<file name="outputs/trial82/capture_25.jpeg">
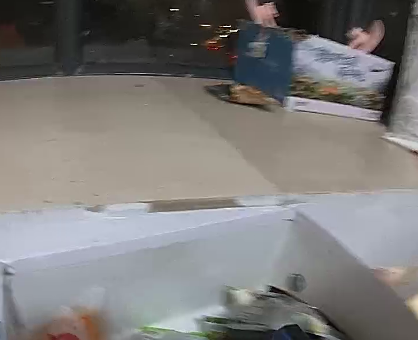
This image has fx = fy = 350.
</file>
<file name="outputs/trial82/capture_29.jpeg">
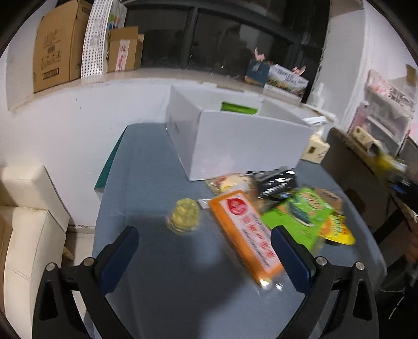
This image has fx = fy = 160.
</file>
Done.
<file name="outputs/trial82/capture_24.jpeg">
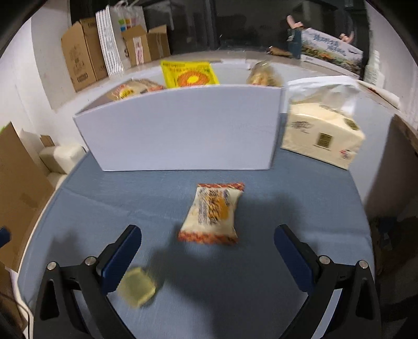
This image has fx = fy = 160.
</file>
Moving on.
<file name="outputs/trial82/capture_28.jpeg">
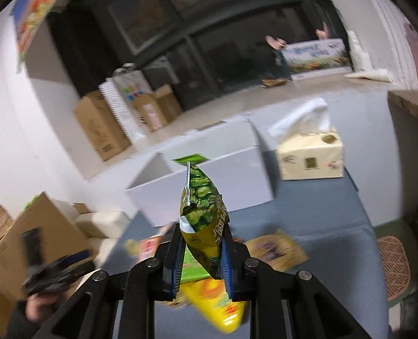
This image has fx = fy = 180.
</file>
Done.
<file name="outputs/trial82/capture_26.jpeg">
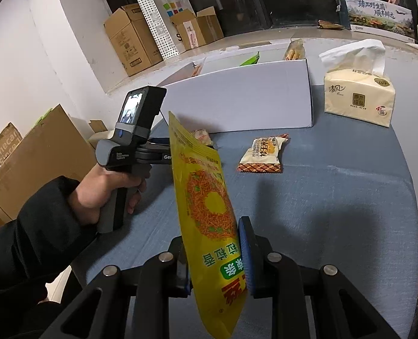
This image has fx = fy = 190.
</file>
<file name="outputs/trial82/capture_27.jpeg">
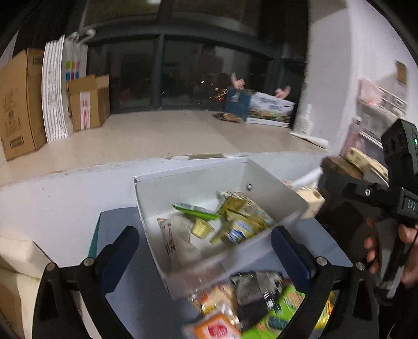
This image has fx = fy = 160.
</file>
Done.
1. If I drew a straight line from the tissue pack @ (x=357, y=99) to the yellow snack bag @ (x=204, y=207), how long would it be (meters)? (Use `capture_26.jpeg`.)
Around 0.314 m.
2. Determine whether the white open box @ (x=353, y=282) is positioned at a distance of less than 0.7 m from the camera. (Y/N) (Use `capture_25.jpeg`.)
Y.
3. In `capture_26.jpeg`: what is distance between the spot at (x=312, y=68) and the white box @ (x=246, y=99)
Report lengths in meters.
~0.248 m
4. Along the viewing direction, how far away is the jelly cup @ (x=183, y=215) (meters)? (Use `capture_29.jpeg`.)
Depth: 0.185 m.
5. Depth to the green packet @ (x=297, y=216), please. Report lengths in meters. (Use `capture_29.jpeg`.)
Maybe 0.195 m.
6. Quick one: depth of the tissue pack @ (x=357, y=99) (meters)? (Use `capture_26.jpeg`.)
Roughly 0.219 m.
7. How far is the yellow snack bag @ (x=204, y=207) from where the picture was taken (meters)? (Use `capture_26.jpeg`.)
It's about 0.089 m away.
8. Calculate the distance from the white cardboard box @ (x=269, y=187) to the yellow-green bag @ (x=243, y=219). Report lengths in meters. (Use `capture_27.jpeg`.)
I get 0.119 m.
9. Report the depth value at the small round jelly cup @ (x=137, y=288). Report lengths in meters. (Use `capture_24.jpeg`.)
That's 0.119 m.
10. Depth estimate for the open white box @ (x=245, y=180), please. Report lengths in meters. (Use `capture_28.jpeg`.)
Close to 0.309 m.
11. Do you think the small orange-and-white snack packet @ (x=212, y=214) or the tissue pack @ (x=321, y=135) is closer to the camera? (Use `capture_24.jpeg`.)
I'd say the small orange-and-white snack packet.
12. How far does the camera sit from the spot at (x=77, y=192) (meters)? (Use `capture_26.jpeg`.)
Around 0.207 m.
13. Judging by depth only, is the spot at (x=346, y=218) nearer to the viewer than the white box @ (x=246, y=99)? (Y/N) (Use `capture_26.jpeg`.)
Y.
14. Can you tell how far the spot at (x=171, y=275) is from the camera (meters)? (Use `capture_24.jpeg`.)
Around 0.139 m.
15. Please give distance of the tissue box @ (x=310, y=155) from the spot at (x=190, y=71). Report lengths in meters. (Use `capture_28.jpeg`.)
About 0.902 m.
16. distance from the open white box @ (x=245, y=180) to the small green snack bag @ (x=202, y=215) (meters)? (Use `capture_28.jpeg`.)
About 0.229 m.
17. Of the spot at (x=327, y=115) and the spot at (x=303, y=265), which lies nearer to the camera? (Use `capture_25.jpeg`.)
Pretty sure it's the spot at (x=303, y=265).
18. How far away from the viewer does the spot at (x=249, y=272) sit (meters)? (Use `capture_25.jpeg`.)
Maybe 0.358 m.
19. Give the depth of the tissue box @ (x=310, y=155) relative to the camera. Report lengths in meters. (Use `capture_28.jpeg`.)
Roughly 0.292 m from the viewpoint.
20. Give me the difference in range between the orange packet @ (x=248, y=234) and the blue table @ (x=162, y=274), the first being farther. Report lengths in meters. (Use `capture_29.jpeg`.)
Close to 0.036 m.
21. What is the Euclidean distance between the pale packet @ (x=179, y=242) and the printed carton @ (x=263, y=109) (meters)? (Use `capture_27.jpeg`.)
It comes to 0.712 m.
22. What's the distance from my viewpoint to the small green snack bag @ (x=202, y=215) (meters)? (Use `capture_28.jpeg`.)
Its depth is about 0.090 m.
